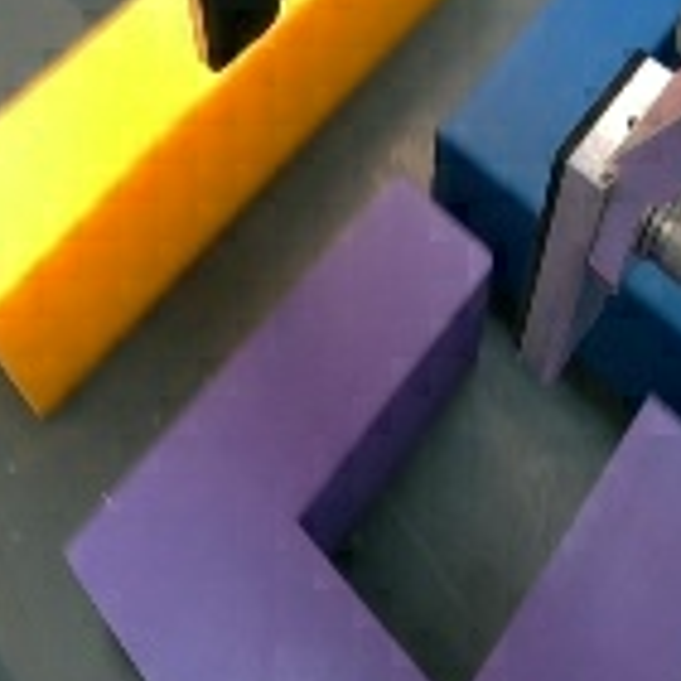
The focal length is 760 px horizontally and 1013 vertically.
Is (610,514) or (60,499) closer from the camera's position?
(610,514)

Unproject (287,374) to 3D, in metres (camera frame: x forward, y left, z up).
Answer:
(0.162, 0.011, -0.005)

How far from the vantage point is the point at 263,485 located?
5.97 inches

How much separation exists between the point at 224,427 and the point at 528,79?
0.104 meters

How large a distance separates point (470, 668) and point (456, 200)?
3.45 inches

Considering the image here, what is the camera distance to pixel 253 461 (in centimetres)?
15.4

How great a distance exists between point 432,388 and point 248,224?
0.232 ft

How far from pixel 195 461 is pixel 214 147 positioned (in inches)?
2.85

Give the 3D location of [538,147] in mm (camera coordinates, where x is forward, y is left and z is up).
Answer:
(185, -49, 36)

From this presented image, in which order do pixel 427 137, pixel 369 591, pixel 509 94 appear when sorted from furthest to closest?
pixel 427 137 → pixel 509 94 → pixel 369 591

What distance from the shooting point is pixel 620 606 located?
13.9cm

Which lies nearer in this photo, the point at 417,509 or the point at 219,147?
the point at 417,509

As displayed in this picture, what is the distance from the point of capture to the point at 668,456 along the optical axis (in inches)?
5.95

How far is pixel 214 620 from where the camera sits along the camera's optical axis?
0.461 feet

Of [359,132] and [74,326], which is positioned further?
[359,132]

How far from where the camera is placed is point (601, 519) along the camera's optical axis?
0.146 metres

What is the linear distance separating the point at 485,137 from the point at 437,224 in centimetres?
2.4

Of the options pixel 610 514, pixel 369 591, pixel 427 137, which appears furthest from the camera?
pixel 427 137

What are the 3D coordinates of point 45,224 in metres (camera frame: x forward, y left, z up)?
(0.172, 0.068, 0.020)

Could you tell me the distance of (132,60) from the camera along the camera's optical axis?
19.4cm

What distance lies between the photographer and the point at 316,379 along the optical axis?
0.529ft

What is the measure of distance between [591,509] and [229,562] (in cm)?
7.1

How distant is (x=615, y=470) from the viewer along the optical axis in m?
0.150
